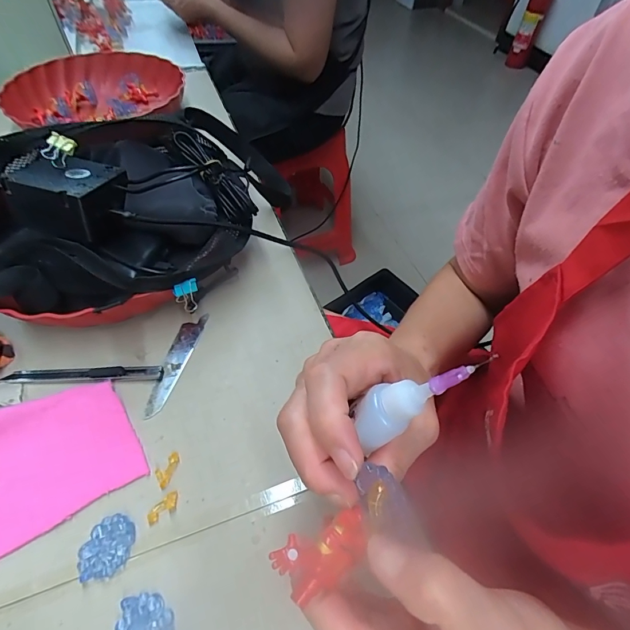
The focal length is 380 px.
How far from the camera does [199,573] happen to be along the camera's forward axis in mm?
246

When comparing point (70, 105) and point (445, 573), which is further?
point (70, 105)

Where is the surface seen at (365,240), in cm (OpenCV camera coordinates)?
(23.4, -34.8, 178.5)

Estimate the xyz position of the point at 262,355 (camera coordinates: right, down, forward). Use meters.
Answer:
(-0.047, 0.037, 0.344)

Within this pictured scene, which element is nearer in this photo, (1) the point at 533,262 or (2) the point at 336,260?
(1) the point at 533,262

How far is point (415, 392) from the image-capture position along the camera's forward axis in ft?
0.541

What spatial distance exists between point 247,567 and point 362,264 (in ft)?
5.110

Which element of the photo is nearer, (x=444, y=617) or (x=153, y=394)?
(x=444, y=617)

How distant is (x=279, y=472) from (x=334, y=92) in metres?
0.891

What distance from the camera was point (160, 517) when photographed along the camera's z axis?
26.2 centimetres

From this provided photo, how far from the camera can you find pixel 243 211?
37.8 cm

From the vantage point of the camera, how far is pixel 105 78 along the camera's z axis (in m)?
0.624

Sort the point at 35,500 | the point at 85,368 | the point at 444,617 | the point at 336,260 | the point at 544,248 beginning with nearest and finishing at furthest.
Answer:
the point at 444,617, the point at 544,248, the point at 35,500, the point at 85,368, the point at 336,260

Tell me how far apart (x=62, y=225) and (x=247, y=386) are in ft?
0.715

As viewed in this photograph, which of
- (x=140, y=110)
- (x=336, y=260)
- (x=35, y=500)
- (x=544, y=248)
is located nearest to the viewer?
(x=544, y=248)

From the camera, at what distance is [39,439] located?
284mm

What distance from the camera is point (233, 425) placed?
307mm

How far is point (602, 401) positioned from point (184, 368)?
294mm

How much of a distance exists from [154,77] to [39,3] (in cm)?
18.4

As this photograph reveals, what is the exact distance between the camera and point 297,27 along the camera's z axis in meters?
0.962

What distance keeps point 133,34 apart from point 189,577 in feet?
3.314

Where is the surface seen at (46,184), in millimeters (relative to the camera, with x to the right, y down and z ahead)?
(-227, -111, 325)

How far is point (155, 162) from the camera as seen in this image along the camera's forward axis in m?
0.404
